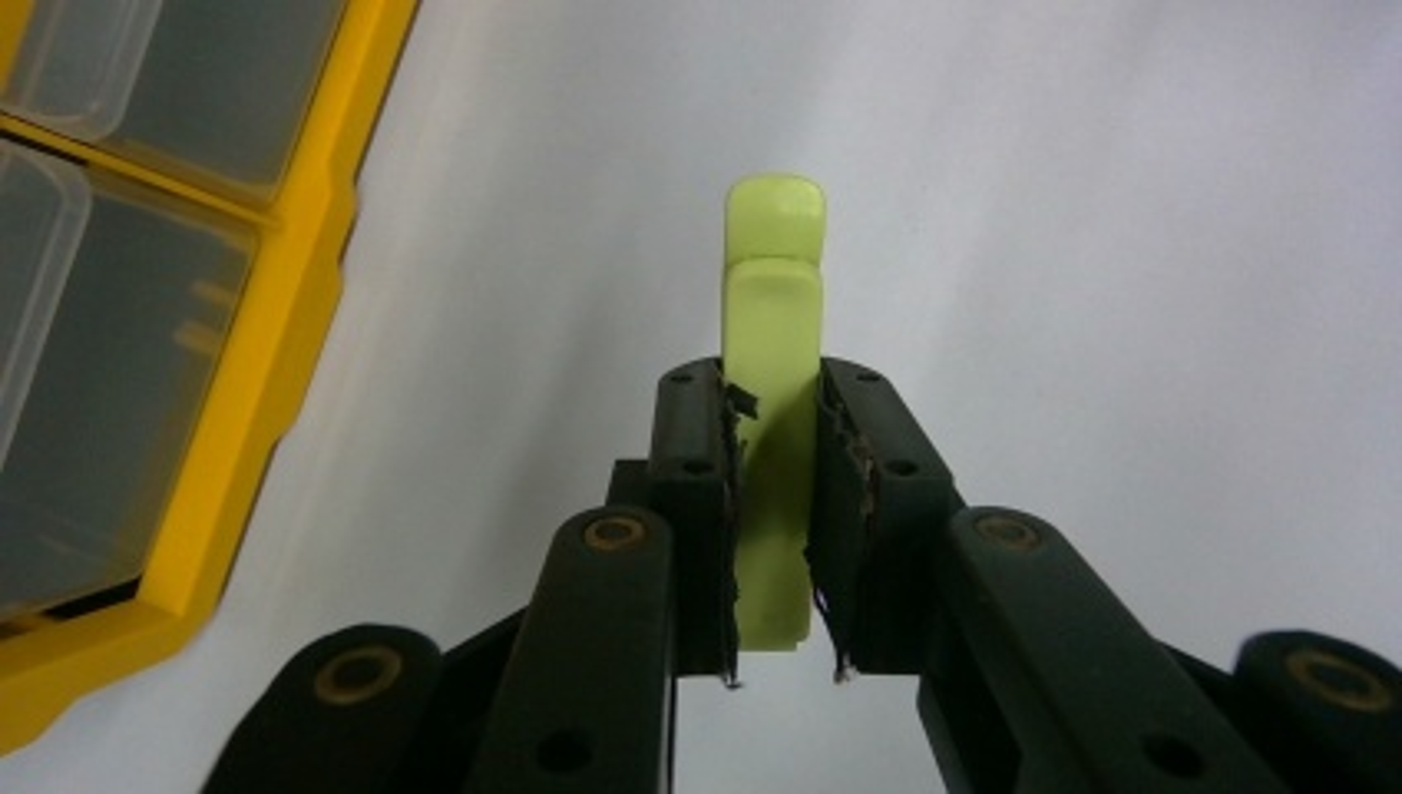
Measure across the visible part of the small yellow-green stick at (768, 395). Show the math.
True size ≈ 6.0 cm
Edge pixels: (759, 650), (776, 177)
Size in pixels = √((776 − 759)² + (650 − 177)²) = 473 px
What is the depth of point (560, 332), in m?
0.234
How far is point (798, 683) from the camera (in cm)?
22.8
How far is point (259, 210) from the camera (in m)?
0.207
